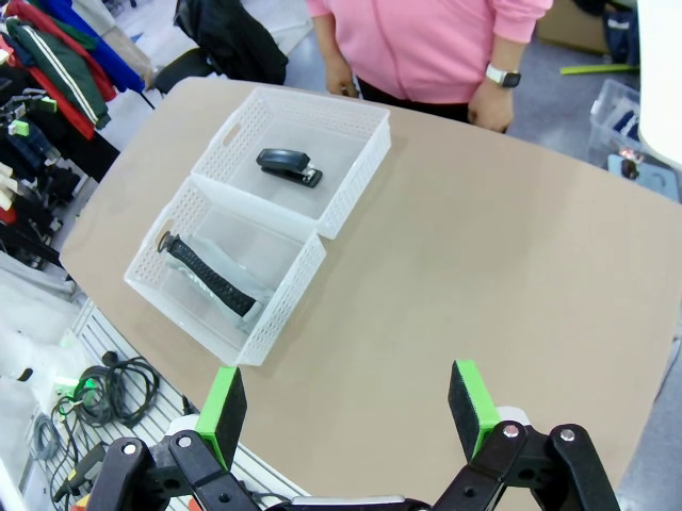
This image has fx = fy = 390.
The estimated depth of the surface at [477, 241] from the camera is 51 cm.
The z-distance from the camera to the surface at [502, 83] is 61 cm.
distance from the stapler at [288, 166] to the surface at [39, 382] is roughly 76 cm
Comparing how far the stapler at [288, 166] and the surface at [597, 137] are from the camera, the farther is the surface at [597, 137].
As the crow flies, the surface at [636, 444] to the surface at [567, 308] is 21 cm.
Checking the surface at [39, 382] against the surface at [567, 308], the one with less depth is the surface at [567, 308].
